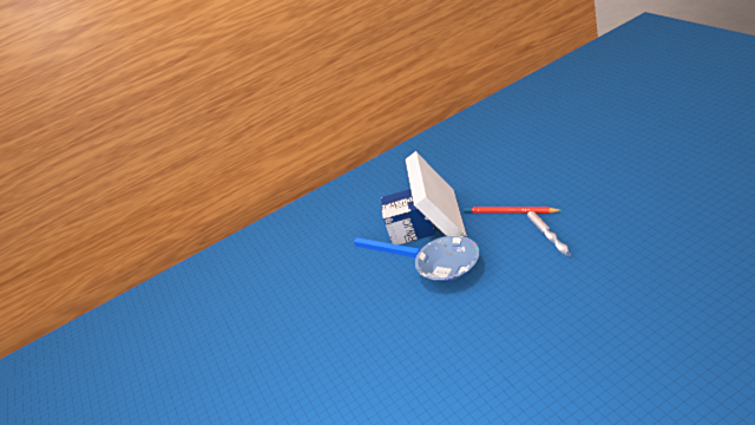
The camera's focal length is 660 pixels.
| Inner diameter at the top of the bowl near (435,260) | 7.8 centimeters |
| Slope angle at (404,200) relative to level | 0° |
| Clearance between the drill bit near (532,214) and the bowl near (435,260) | 9.0 centimeters |
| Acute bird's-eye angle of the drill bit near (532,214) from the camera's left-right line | 73° |
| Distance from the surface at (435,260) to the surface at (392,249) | 7.4 centimeters |
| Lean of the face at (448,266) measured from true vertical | 90° |
